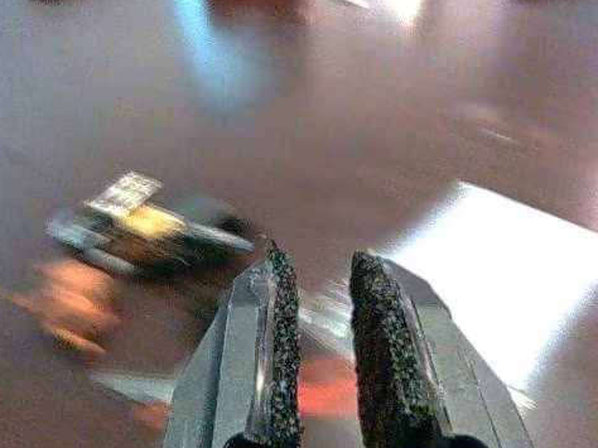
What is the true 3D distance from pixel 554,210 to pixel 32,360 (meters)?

about 0.198m

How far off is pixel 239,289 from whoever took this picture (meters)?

about 0.092m

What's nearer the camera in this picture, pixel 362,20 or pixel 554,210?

pixel 554,210

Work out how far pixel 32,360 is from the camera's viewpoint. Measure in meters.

about 0.167m

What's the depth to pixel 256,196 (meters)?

about 0.222m

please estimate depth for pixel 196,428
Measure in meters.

about 0.070m

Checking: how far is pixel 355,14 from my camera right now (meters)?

about 0.402m

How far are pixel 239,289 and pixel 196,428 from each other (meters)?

about 0.028m

